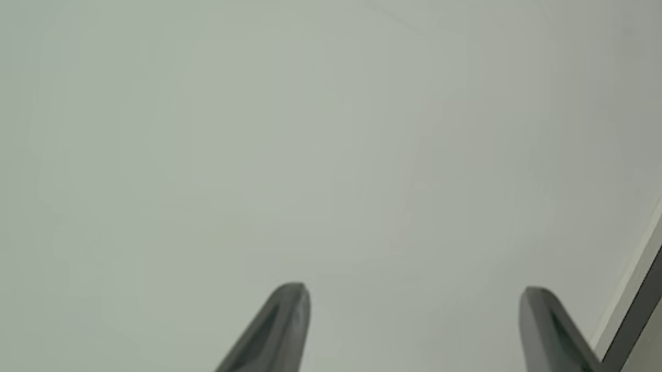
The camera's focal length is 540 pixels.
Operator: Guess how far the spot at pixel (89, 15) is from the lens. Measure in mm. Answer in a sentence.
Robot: The spot at pixel (89, 15) is at a depth of 617 millimeters.
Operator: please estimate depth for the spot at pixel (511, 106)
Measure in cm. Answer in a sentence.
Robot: In camera coordinates, the spot at pixel (511, 106) has a depth of 62.1 centimeters.
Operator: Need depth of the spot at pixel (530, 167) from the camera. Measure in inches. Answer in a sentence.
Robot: Along the camera's viewing axis, the spot at pixel (530, 167) is 25.5 inches out.
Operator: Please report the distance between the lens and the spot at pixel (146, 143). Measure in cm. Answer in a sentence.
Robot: Along the camera's viewing axis, the spot at pixel (146, 143) is 66.8 centimeters out.
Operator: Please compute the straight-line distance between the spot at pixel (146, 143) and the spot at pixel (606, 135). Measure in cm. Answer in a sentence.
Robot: The Euclidean distance from the spot at pixel (146, 143) to the spot at pixel (606, 135) measures 54.5 centimeters.
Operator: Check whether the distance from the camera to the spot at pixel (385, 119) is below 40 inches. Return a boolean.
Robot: True
